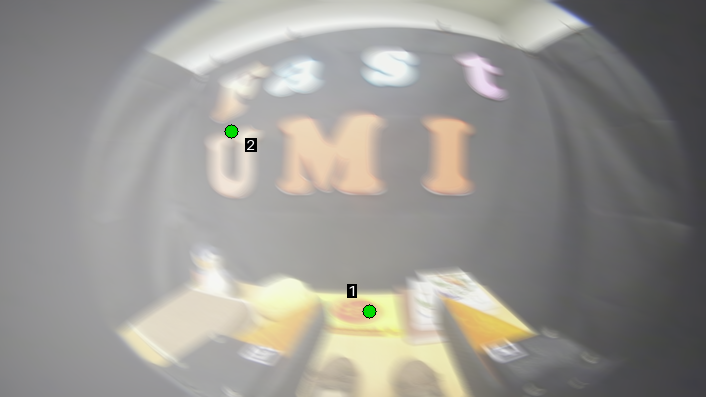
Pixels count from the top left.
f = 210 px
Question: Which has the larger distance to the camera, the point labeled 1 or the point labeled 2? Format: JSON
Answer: {"estimate": "point labeled 2"}

